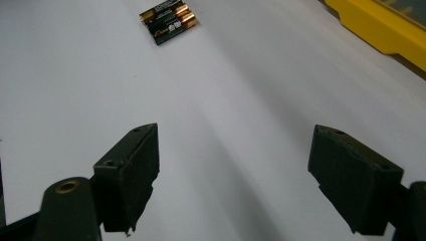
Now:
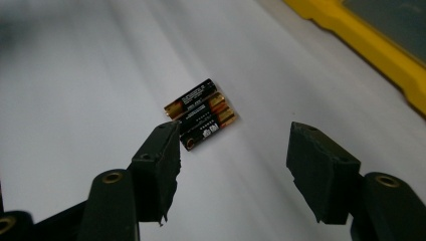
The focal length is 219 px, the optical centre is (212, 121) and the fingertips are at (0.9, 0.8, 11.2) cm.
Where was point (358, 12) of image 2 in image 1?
out of view
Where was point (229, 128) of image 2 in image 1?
[192, 29]
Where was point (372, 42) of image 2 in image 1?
out of view
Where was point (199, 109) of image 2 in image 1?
[167, 13]
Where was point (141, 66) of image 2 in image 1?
out of view
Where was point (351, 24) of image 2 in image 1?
out of view
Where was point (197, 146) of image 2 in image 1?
[165, 42]
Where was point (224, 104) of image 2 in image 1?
[187, 10]
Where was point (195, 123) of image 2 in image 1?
[163, 22]
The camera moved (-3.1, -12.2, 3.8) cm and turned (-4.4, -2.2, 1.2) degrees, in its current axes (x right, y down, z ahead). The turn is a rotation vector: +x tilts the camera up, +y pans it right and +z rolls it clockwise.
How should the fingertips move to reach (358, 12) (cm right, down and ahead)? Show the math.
In image 1: out of view, so can't triangulate
Estimated depth ≈ 17.4 cm
Right of the camera ≈ 11.7 cm
Down from the camera ≈ -8.8 cm
From the fingertips = (right, down, depth) − fingertips = (11.7, -8.8, 17.4) − (0.9, 0.8, 11.2) = (10.8, -9.6, 6.2) cm
Would closing now pinch that exact spot? no
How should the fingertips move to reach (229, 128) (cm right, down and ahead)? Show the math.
In image 1: (192, 29)
Lens distortion: small
Corrected for the turn = (192, 29) rotated by (4.4, 2.2, -1.2) degrees = (198, 9)
Parallax in y = 9 − 128 = -119 px
Pixels from centre = 9 − 121 = -112 px
Depth = (focal length × move down − pixels from centre × move ahead) ÷ parallax = (219 × (-12.2) − (-112) × 3.8) ÷ (-119) = (-2671.8 − (-425.6)) ÷ (-119) = -2246.2 ÷ (-119) = 18.9 cm
Right of the camera = (x − centre x) × depth ÷ focal length = (229 − 212) × 18.9 ÷ 219 = 1.5 cm
Down from the camera = (y − centre y) × depth ÷ focal length = (128 − 121) × 18.9 ÷ 219 = 0.6 cm
From the fingertips = (right, down, depth) − fingertips = (1.5, 0.6, 18.9) − (0.9, 0.8, 11.2) = (0.6, -0.2, 7.7) cm
Would closing now pinch that exact spot? no
